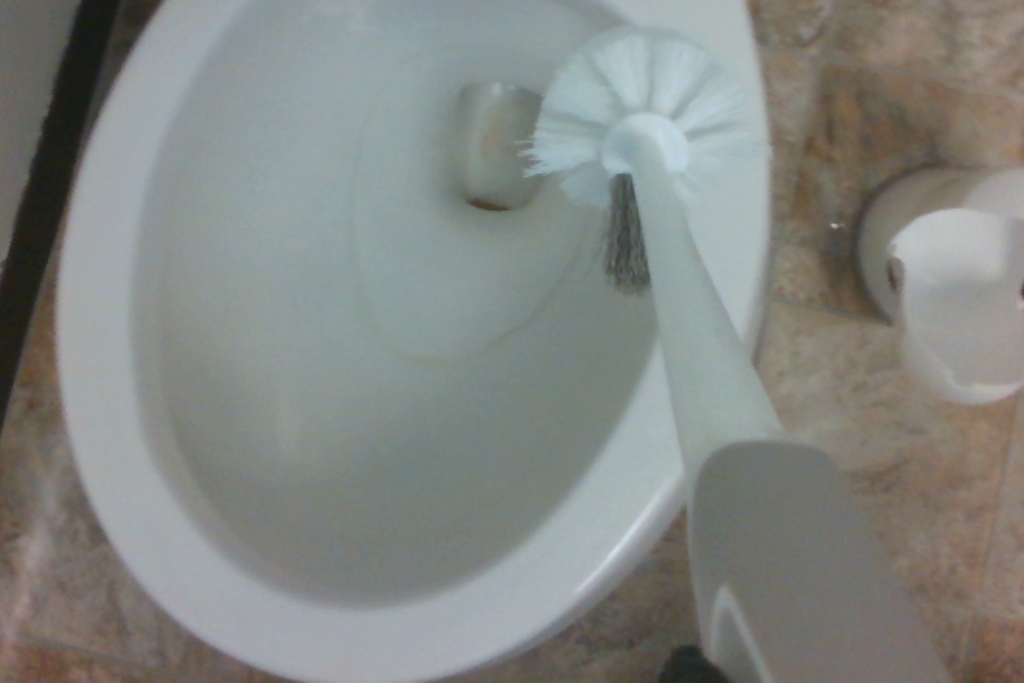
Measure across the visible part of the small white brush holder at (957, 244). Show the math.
True size ≈ 14.7 cm
Opposite edges: (908, 373), (1008, 169)
Size in pixels = sqrt((1008 - 908)^2 + (373 - 169)^2) = 227 px
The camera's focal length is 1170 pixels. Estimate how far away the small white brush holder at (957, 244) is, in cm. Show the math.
Distance = focal length * true size / size in pixels = 1170 * 14.7 / 227 = 75.8 cm
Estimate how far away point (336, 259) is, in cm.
77.6
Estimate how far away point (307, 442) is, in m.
0.70
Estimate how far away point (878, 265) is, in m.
0.89
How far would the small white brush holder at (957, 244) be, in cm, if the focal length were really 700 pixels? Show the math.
Distance = focal length * true size / size in pixels = 700 * 14.7 / 227 = 45.3 cm
